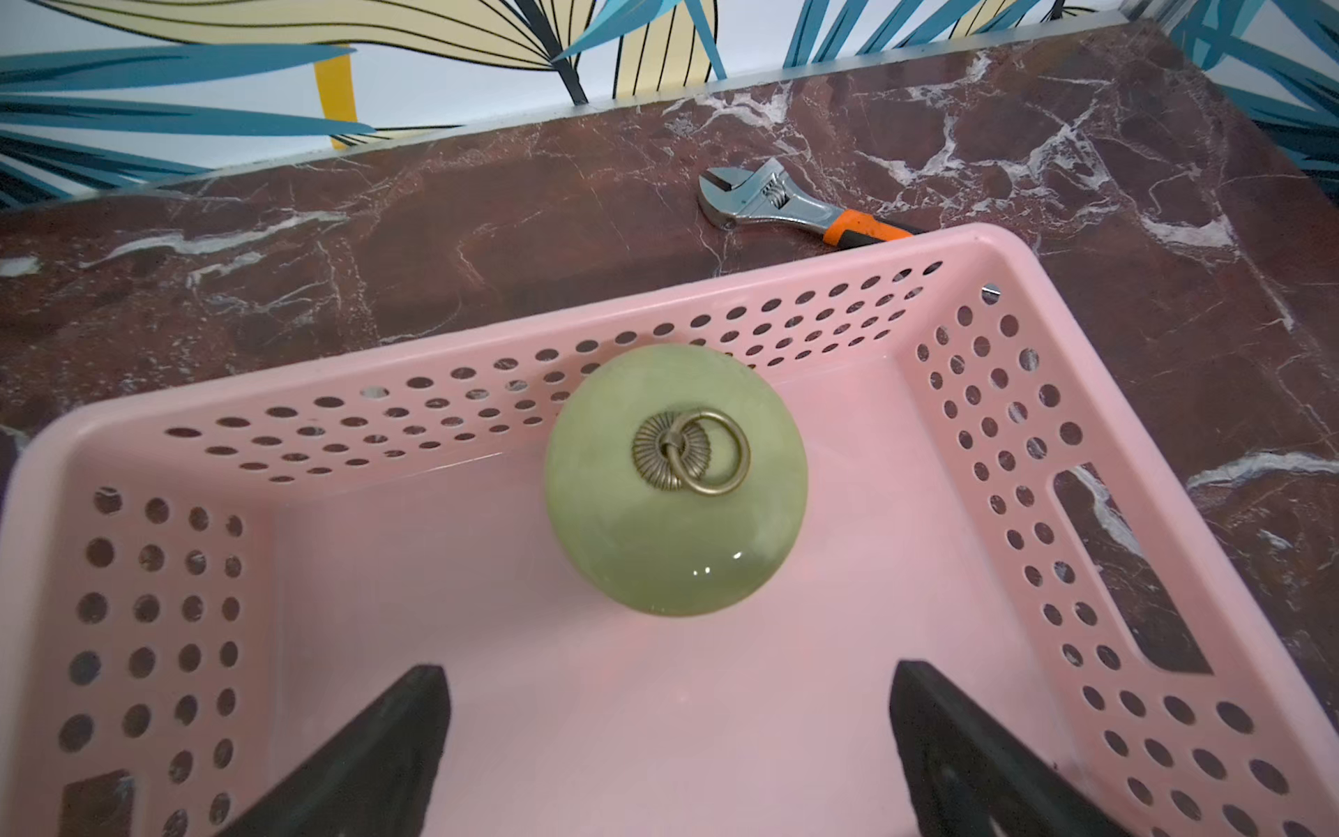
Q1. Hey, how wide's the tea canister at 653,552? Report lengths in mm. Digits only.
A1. 77

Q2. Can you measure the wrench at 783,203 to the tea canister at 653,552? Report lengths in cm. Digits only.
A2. 23.6

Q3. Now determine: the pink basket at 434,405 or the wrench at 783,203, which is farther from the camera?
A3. wrench

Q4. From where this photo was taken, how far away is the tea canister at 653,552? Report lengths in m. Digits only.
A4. 0.126

